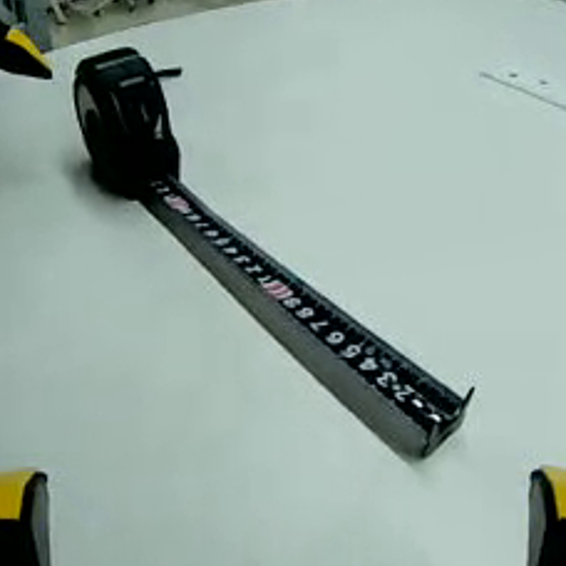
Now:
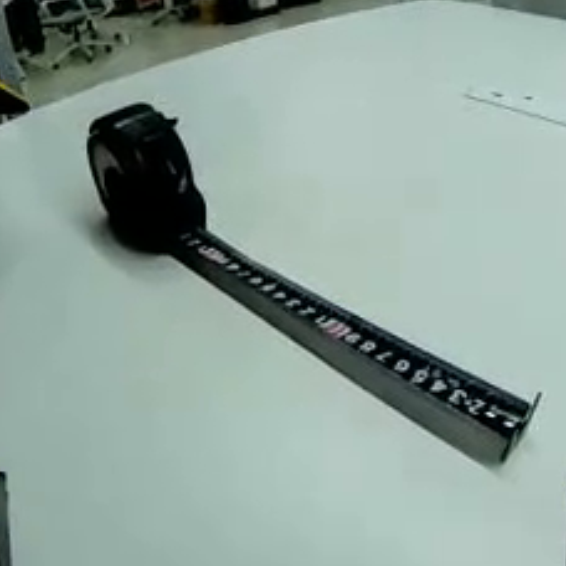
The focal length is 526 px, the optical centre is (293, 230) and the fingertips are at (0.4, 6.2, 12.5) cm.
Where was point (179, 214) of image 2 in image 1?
[154, 161]
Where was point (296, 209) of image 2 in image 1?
[275, 168]
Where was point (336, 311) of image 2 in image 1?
[282, 272]
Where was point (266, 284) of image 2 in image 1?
[221, 237]
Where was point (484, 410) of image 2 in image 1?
[412, 398]
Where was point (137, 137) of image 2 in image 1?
[115, 81]
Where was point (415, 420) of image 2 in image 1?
[340, 397]
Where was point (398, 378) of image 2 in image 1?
[328, 350]
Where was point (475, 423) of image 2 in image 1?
[398, 410]
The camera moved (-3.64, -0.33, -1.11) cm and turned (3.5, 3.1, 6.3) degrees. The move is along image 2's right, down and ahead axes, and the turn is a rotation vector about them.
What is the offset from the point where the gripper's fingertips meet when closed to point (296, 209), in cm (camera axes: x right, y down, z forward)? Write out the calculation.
In image 1: (275, 168)
Lens distortion: small
With the camera's turn undone = (275, 168) rotated by (-3.5, -3.1, -6.3) degrees = (242, 204)
Disparity in x = 242 - 296 = -54 px
Pixels from centre = 242 - 293 = -51 px
Depth = (focal length × move right - pixels from centre × move ahead) / disparity = (526 × (-3.64) - (-51) × (-1.11)) / (-54) = (-1914.64 - 56.61) / (-54) = -1971.25 / (-54) = 36.5 cm
Right of the camera = (x - centre x) × depth / focal length = (296 - 293) × 36.5 / 526 = 0.2 cm
Down from the camera = (y - centre y) × depth / focal length = (209 - 230) × 36.5 / 526 = -1.5 cm
Offset = (right, down, depth) - fingertips = (0.2, -1.5, 36.5) - (0.4, 6.2, 12.5) = (-0.2, -7.7, 24.0) cm
Between the fingers? no
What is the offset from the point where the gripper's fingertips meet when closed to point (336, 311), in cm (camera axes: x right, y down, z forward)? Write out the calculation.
In image 1: (282, 272)
Lens distortion: small
With the camera's turn undone = (282, 272) rotated by (-3.5, -3.1, -6.3) degrees = (260, 307)
Disparity in x = 260 - 336 = -76 px
Pixels from centre = 260 - 293 = -33 px
Depth = (focal length × move right - pixels from centre × move ahead) / disparity = (526 × (-3.64) - (-33) × (-1.11)) / (-76) = (-1914.64 - 36.63) / (-76) = -1951.27 / (-76) = 25.7 cm
Right of the camera = (x - centre x) × depth / focal length = (336 - 293) × 25.7 / 526 = 2.1 cm
Down from the camera = (y - centre y) × depth / focal length = (311 - 230) × 25.7 / 526 = 4.0 cm
Offset = (right, down, depth) - fingertips = (2.1, 4.0, 25.7) - (0.4, 6.2, 12.5) = (1.7, -2.2, 13.2) cm
Between the fingers? no
